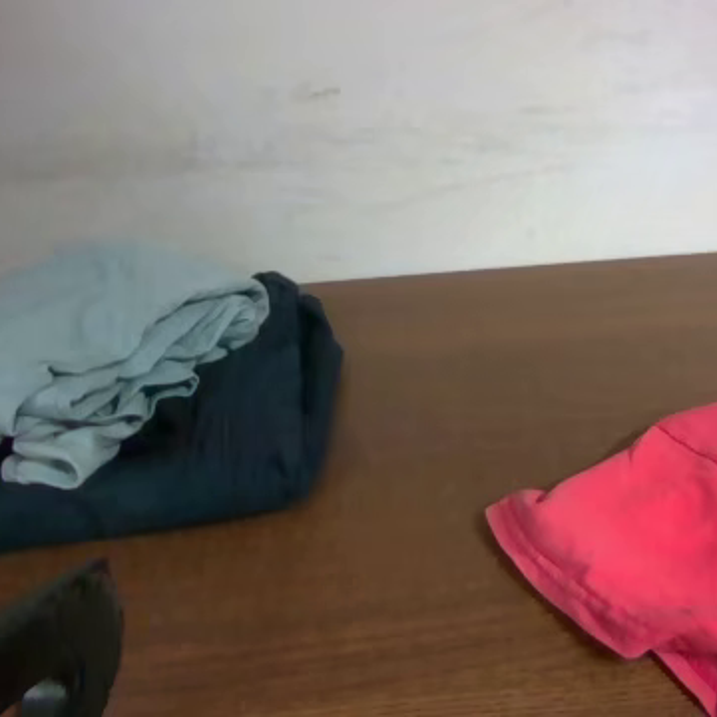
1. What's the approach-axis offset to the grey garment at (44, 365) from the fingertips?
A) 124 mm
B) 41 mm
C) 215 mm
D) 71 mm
C) 215 mm
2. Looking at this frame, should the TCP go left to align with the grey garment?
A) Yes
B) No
A) Yes
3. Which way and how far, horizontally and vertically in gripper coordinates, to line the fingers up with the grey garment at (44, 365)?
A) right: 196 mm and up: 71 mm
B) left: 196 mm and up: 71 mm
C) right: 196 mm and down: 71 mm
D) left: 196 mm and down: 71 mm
D) left: 196 mm and down: 71 mm
